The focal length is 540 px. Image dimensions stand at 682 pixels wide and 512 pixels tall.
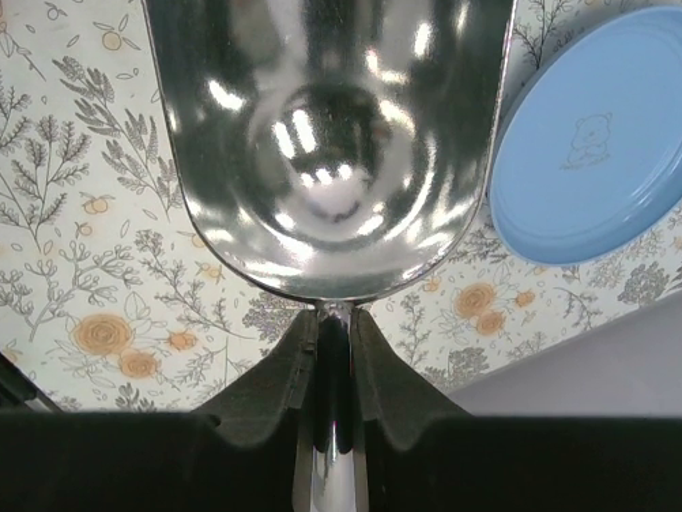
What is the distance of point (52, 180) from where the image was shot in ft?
1.01

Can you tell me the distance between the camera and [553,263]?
0.43 metres

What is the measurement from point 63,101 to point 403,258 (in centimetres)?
24.4

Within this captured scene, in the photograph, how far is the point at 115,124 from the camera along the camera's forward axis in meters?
0.30

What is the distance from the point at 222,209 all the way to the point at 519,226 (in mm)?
354

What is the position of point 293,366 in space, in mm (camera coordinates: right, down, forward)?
(-9, 21, 100)

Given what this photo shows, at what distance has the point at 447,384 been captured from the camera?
1.762 feet

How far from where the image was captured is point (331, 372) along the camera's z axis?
11.4 centimetres

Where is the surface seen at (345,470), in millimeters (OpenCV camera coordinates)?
(1, 47, 117)

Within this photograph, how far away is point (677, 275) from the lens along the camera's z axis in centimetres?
54.1

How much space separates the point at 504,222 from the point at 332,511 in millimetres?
324

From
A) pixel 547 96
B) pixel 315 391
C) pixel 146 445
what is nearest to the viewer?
pixel 146 445

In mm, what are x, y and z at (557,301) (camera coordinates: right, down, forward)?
(207, 44, 510)

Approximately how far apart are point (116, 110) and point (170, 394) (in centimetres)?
24.0

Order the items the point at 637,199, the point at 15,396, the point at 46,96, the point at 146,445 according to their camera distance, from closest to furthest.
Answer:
the point at 146,445 < the point at 46,96 < the point at 15,396 < the point at 637,199

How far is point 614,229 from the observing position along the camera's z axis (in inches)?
17.59

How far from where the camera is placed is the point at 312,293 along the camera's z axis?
0.12m

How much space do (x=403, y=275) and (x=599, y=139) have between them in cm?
34.1

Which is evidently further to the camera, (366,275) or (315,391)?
(366,275)

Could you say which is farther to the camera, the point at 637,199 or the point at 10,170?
the point at 637,199

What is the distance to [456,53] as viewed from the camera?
3.98 inches

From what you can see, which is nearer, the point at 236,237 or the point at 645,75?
the point at 236,237

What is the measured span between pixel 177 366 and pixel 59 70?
0.771 feet
